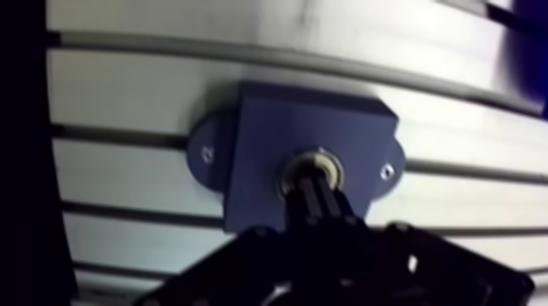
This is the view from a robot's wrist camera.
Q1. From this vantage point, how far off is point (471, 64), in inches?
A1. ~7.7 inches

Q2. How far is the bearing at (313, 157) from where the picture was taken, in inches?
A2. ~7.0 inches

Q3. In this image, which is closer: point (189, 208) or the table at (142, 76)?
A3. the table at (142, 76)

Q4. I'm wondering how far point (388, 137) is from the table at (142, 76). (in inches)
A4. ~4.8 inches

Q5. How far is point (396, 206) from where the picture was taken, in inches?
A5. ~9.3 inches

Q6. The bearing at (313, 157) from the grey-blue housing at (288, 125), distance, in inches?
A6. ~0.7 inches

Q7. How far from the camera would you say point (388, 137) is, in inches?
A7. ~7.1 inches

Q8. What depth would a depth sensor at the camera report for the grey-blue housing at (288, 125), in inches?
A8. ~6.8 inches

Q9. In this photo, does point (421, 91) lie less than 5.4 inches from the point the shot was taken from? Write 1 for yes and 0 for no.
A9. 0

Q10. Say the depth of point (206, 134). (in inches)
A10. ~7.3 inches

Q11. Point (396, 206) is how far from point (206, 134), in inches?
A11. ~5.0 inches

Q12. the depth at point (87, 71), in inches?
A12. ~6.7 inches

